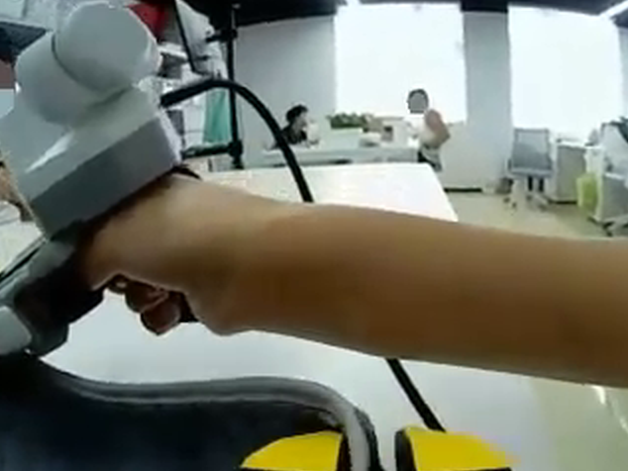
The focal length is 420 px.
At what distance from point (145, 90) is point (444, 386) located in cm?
20.3

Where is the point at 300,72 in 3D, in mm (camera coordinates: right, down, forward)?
(-222, -2126, 5249)

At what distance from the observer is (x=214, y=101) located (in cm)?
187.2

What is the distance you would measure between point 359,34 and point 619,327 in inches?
220.26

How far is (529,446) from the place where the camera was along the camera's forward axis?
5.93 inches

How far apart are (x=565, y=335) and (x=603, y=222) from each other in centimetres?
420.9

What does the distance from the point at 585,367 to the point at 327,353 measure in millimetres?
168

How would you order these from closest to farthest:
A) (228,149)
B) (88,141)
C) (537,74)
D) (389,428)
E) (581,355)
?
(581,355) → (88,141) → (389,428) → (228,149) → (537,74)

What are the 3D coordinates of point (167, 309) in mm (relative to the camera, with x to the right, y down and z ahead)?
(-68, 33, 184)

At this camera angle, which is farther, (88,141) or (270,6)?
(270,6)

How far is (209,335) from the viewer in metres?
0.287

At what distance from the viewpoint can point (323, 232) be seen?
0.134 metres

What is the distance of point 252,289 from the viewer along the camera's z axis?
13.7cm

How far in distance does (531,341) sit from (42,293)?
186mm

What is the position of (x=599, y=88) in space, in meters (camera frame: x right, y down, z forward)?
(3.757, -2.042, 4.491)

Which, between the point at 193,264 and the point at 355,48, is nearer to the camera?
the point at 193,264

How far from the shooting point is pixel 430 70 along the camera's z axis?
16.238 feet

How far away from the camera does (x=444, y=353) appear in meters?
0.123

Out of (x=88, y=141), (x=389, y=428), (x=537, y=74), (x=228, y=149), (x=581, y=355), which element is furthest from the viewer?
(x=537, y=74)

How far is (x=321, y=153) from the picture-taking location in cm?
292.8

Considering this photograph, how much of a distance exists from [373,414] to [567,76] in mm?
5877

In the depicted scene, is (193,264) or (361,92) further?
(361,92)

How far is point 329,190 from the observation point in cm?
91.5
